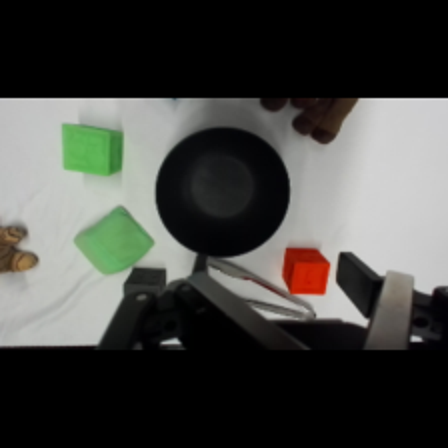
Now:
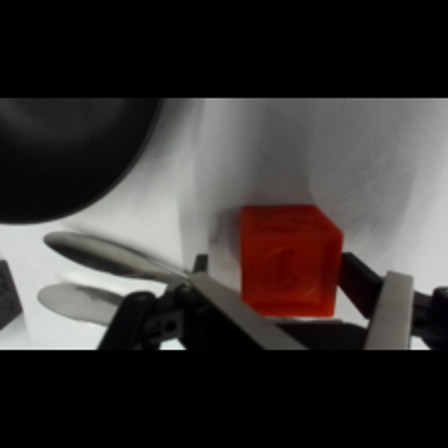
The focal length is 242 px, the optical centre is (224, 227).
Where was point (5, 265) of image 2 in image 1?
[164, 271]
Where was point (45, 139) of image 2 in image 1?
[207, 219]
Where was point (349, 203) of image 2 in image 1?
[325, 248]
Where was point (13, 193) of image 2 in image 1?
[207, 244]
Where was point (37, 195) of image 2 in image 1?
[216, 245]
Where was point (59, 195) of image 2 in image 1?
[225, 245]
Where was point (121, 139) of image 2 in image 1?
[242, 222]
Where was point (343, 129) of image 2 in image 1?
[324, 221]
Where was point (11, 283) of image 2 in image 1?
[166, 280]
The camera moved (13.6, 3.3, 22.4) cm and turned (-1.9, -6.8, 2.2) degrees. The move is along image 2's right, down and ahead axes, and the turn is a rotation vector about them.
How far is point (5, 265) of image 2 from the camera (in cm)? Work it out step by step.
Same point in image 1: (164, 271)
Lens distortion: small
Without the rotation = (164, 271) rotated by (1.9, 6.8, -2.2) degrees = (196, 264)
Parallax in x = 196 − 5 = 191 px
Pixels from centre = 196 − 224 = -28 px
Depth = (focal length × move right − pixels from centre × move ahead) ÷ parallax = (242 × 13.6 − (-28) × 22.4) ÷ 191 = (3291.2 − (-627.2)) ÷ 191 = 3918.4 ÷ 191 = 20.5 cm
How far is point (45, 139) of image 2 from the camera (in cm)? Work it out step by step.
Same point in image 1: (207, 219)
Lens distortion: small
Without the rotation = (207, 219) rotated by (1.9, 6.8, -2.2) degrees = (235, 211)
Parallax in x = 235 − 45 = 190 px
Pixels from centre = 235 − 224 = 11 px
Depth = (focal length × move right − pixels from centre × move ahead) ÷ parallax = (242 × 13.6 − 11 × 22.4) ÷ 190 = (3291.2 − 246.4) ÷ 190 = 3044.8 ÷ 190 = 16.0 cm
